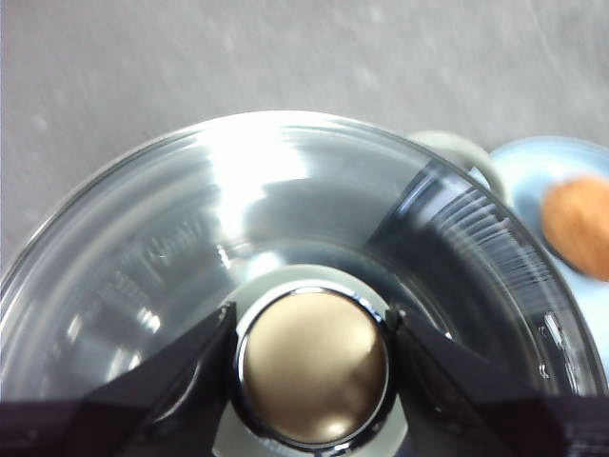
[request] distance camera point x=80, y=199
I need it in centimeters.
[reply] approximately 17.0cm
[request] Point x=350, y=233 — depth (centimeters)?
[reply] approximately 19.7cm
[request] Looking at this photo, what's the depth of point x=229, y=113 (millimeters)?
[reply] approximately 386mm
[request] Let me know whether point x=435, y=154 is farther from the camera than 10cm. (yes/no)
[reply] yes
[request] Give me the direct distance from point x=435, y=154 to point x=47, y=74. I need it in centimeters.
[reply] approximately 37.5cm
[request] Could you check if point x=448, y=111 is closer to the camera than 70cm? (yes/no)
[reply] yes
